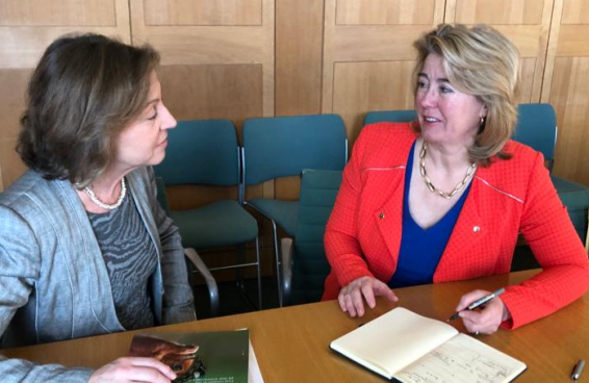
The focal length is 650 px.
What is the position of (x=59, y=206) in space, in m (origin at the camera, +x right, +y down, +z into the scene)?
(-0.50, 0.03, 1.40)

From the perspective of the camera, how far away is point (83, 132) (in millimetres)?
1370

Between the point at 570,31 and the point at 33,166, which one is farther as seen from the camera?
the point at 570,31

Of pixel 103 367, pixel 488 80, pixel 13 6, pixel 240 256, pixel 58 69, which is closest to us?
pixel 103 367

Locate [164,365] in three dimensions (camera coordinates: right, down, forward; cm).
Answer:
(-24, 32, 119)

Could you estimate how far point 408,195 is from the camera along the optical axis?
1.86 metres

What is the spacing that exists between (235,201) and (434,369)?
2146mm

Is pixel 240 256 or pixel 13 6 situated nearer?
pixel 13 6

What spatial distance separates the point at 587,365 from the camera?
1.33 m

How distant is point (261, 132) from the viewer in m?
3.26

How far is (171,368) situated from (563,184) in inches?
117

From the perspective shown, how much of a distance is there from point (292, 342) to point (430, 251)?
0.59 m

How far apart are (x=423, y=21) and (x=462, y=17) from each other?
256 mm

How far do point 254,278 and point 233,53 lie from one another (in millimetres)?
1239

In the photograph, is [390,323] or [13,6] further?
[13,6]

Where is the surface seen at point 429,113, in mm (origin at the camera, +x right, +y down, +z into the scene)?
(366, -210, 1755)

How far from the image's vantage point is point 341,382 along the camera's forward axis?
1249 millimetres

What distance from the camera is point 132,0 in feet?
9.87

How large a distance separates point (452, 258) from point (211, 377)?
0.82 m

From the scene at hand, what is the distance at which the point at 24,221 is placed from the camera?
132 centimetres

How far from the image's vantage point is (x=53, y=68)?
138cm

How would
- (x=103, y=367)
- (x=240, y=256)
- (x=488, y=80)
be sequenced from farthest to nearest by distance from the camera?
(x=240, y=256) → (x=488, y=80) → (x=103, y=367)

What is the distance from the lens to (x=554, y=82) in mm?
3935
